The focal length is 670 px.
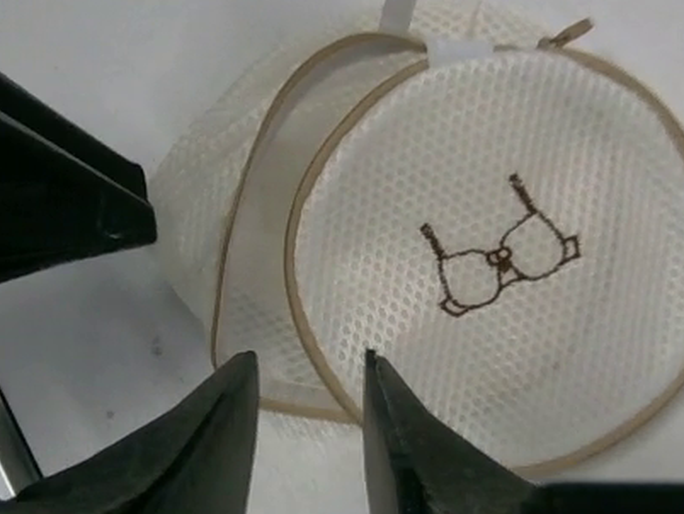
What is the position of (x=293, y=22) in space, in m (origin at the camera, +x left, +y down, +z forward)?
(0.024, -0.114, 0.332)

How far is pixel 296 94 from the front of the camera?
25.4 centimetres

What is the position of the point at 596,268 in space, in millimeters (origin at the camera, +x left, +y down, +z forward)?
(-94, 4, 248)

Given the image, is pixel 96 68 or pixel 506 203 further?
pixel 96 68

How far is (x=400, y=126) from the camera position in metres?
0.256

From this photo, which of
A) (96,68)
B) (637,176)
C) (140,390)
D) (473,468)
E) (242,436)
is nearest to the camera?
(473,468)

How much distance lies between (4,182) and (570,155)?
192 millimetres

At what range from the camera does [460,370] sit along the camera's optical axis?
258mm

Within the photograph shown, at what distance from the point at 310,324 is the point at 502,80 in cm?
11.7

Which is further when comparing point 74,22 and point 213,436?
point 74,22

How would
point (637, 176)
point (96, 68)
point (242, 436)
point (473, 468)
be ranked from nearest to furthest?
point (473, 468)
point (242, 436)
point (637, 176)
point (96, 68)

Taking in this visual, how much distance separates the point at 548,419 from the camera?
0.256 meters

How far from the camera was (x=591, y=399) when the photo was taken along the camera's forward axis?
9.91 inches

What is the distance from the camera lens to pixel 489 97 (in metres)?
0.253

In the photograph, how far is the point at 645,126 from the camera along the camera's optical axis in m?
0.249

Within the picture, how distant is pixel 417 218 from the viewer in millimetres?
259

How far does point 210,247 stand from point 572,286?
13.6 centimetres

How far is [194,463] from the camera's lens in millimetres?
85

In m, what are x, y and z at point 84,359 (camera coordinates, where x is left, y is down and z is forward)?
(0.129, 0.052, 0.329)

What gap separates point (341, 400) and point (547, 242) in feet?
0.329

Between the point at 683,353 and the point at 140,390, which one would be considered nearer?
the point at 683,353

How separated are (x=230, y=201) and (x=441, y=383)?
0.106m

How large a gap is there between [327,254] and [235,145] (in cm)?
5.4
